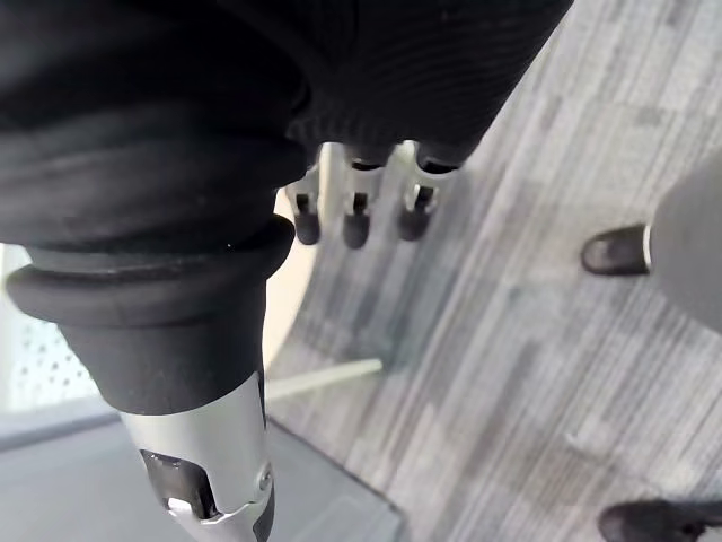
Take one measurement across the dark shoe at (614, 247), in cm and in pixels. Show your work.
True size ≈ 6.6 cm
Endpoints: (614, 229), (615, 275)
Size in the image = √((615 - 614)² + (275 - 229)²) = 46 px
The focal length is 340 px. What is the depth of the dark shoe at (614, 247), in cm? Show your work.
Depth = focal length × true size / size in the image = 340 × 6.6 / 46 = 48.8 cm
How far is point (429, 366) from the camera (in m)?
0.665
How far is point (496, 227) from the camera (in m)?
0.592
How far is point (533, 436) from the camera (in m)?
0.579
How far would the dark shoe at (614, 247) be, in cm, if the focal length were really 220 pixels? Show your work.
Depth = focal length × true size / size in the image = 220 × 6.6 / 46 = 31.6 cm
